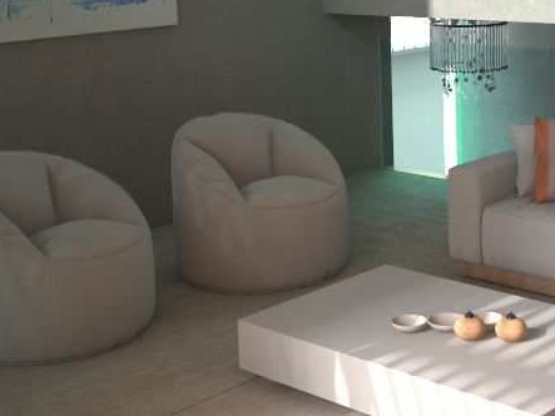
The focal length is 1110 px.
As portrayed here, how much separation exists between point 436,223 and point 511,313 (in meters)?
2.59

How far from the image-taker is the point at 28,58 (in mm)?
6185

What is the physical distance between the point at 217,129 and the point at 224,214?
64cm

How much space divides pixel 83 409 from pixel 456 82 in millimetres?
4013

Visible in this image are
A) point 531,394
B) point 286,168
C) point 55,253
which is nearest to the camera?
point 531,394

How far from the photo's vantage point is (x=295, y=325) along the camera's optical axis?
449 cm

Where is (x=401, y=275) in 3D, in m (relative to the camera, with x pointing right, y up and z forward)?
(0.55, -0.30, 5.02)

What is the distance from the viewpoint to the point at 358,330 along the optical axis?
4.39 m

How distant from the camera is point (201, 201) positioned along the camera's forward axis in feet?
18.5

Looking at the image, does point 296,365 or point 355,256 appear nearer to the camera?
point 296,365

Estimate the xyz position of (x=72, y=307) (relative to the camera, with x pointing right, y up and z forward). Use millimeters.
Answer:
(-851, -403, 4879)

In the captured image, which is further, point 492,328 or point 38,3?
point 38,3

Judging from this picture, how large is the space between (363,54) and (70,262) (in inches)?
148

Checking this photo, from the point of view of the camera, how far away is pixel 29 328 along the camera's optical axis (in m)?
4.87

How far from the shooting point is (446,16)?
690cm

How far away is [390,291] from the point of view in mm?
4811

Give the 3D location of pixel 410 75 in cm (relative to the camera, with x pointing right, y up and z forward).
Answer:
(95, 94, 788)

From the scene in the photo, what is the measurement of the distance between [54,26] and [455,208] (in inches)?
96.1

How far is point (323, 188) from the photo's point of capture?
580 centimetres

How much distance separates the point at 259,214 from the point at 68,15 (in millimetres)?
1715

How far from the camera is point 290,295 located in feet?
18.4

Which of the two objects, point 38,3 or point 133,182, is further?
point 133,182

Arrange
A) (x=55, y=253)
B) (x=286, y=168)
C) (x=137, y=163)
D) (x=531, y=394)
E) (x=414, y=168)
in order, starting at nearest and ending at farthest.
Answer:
1. (x=531, y=394)
2. (x=55, y=253)
3. (x=286, y=168)
4. (x=137, y=163)
5. (x=414, y=168)
